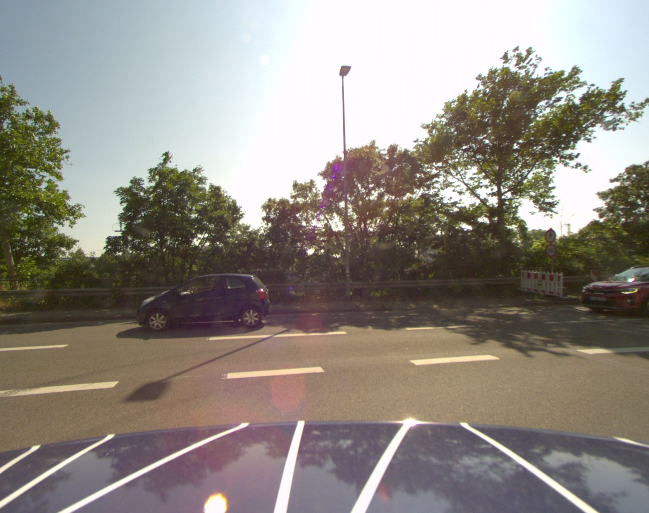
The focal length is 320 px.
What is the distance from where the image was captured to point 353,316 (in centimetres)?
1149

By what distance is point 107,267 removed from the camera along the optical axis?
13118mm

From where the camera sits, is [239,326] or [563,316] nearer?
[239,326]

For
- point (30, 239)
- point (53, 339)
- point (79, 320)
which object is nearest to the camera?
point (53, 339)

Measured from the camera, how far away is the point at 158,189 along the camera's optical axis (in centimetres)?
1418

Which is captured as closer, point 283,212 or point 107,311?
point 107,311

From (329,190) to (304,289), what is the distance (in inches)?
244

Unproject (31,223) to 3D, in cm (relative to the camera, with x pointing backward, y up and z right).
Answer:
(-1589, 178, -1574)

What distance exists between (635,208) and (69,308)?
3176cm

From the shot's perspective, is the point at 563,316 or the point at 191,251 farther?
the point at 191,251

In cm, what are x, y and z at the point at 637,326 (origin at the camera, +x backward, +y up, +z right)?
(-911, -189, 829)

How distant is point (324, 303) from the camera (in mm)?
13566

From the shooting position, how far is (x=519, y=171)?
17.0 meters

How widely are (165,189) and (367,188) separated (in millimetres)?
9919

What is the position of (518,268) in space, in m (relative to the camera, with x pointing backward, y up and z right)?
(-17.82, -0.63, 10.24)

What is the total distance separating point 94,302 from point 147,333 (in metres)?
5.84

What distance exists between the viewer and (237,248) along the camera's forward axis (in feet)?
47.6

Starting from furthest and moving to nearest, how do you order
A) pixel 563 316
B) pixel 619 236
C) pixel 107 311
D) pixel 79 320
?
1. pixel 619 236
2. pixel 107 311
3. pixel 563 316
4. pixel 79 320

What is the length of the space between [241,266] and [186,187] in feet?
14.6

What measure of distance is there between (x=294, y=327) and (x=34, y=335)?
7.50 metres

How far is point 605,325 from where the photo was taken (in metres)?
9.44

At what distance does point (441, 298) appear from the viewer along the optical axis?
14.9m

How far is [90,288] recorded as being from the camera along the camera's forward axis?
1332cm
